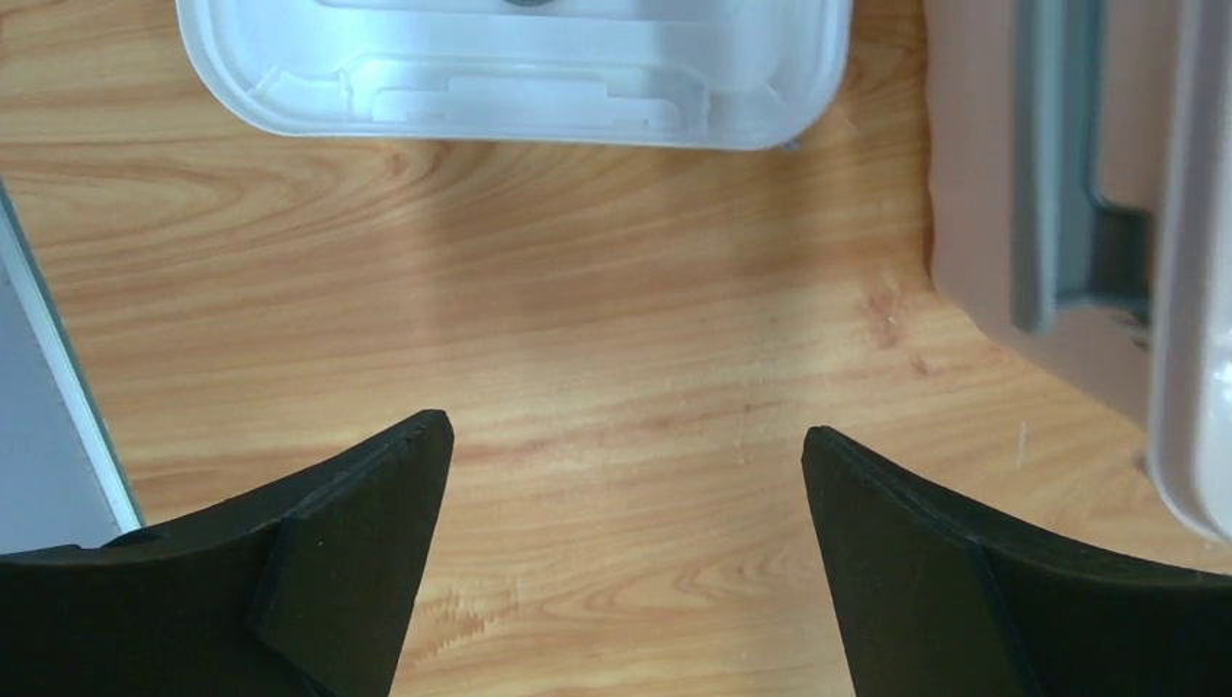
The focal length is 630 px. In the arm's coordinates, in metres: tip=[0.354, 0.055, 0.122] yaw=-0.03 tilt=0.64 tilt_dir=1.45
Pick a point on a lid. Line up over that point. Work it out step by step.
Lid: pixel (695, 73)
Going straight down, the gripper lands at: (609, 336)
Error right in the image ≈ 0.029 m
Error up in the image ≈ 0.099 m
Image right, in the arm's axes = (cos(yaw), sin(yaw)) = (cos(-0.03), sin(-0.03)) = (1.000, -0.030)
Image up, in the arm's axes = (-sin(yaw), cos(yaw)) = (0.030, 1.000)
Move = error right * image right + error up * image up = 0.029 * (1.000, -0.030) + 0.099 * (0.030, 1.000) = (0.032, 0.098) m
Target = tip + move = (0.354, 0.055) + (0.032, 0.098) = (0.386, 0.153) m
Distance to move = sqrt(0.032^2 + 0.098^2) = 0.103 m
Lined up to begin with (within 0.02 m)? 0.103 >= 0.02, so no
